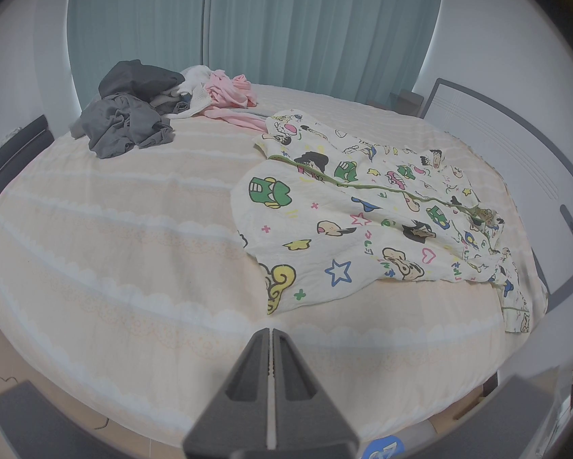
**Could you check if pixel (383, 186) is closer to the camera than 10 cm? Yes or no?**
No.

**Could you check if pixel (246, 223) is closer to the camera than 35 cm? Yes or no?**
Yes.

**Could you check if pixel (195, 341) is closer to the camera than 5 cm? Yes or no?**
No.

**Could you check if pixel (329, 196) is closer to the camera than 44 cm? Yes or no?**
Yes.

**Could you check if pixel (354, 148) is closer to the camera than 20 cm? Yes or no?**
No.

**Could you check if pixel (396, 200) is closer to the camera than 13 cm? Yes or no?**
No.

